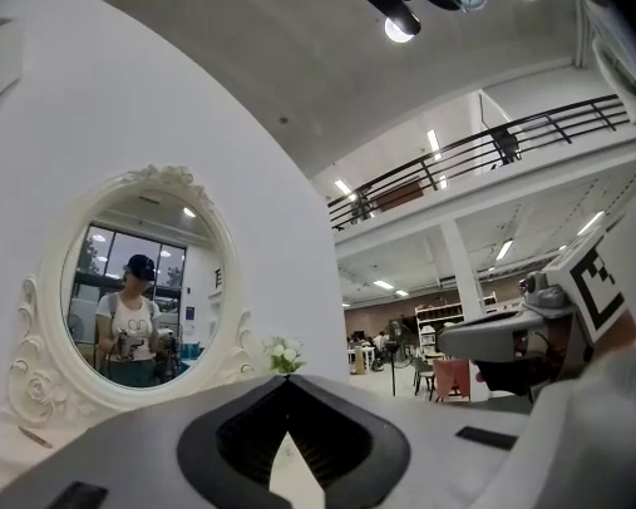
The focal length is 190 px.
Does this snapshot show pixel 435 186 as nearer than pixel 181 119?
No

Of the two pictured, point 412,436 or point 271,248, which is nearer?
point 412,436

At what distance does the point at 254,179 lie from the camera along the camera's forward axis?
2.842 ft

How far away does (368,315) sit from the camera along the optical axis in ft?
20.866

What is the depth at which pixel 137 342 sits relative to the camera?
30.6cm

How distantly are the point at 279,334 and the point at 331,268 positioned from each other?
0.658 meters

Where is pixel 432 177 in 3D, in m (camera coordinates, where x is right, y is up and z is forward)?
(1.987, 1.352, 3.062)

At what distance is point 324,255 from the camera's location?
1.226 meters

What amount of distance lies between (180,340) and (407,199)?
3728 mm

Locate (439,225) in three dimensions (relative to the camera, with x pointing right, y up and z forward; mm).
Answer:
(1819, 466, 2683)

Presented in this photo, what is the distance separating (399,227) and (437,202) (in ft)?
2.316

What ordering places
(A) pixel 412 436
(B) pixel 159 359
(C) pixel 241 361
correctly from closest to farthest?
(A) pixel 412 436, (B) pixel 159 359, (C) pixel 241 361

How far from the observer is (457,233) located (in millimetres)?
2481

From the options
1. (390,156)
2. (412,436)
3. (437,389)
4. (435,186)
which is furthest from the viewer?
(390,156)

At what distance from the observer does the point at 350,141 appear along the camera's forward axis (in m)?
4.465

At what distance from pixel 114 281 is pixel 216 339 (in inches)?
12.82

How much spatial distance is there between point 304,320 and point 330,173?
509.1 cm

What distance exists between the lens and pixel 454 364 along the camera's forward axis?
2.099 meters

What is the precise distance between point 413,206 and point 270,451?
11.234 feet

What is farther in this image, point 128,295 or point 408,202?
point 408,202

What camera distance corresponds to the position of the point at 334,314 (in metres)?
1.089

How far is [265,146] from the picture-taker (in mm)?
1086

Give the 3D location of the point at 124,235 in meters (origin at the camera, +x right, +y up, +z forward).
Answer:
(-0.526, 0.073, 0.366)
